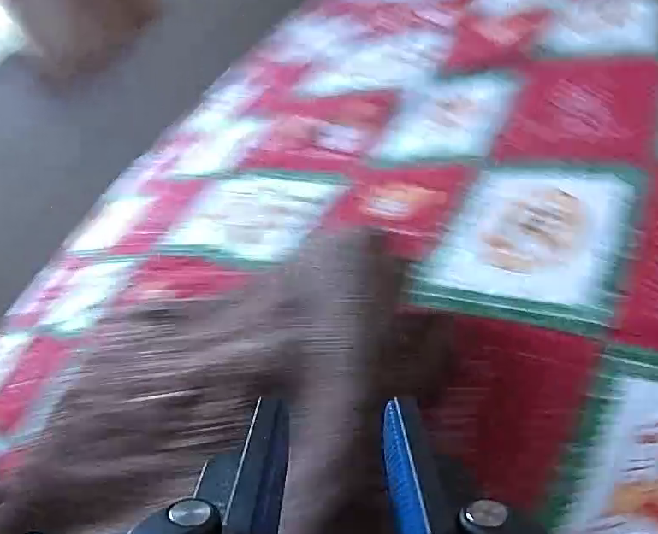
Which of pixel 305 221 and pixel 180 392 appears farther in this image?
pixel 305 221

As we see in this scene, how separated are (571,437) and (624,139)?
15.1cm

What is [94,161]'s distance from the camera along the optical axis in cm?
134.3

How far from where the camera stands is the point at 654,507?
0.376 ft

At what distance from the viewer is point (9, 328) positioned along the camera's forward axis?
49.8 centimetres

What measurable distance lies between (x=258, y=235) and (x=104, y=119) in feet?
4.028

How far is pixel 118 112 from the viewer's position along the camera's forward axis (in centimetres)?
136.9

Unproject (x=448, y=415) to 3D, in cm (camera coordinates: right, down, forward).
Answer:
(4.1, 5.1, 17.4)

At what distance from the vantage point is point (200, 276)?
0.340m

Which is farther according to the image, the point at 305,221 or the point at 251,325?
the point at 305,221

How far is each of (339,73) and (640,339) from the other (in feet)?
1.294

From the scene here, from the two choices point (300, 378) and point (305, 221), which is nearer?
point (300, 378)

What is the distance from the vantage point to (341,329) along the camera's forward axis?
6.44 inches

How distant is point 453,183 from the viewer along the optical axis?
0.271 metres

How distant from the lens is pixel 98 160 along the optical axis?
135.2 centimetres

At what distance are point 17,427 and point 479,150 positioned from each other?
374 mm

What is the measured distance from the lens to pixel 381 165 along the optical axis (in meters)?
0.321

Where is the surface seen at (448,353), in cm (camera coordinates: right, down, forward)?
(4.3, 3.1, 18.4)

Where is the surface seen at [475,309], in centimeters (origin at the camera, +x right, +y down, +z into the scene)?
(5.8, 1.7, 20.4)

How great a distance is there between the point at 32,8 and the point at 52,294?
3.354 ft

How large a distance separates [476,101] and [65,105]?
130.0 centimetres

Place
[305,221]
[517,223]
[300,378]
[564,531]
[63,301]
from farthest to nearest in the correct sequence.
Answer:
[63,301], [305,221], [517,223], [300,378], [564,531]

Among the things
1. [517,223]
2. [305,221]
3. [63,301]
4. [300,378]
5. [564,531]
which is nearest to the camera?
[564,531]
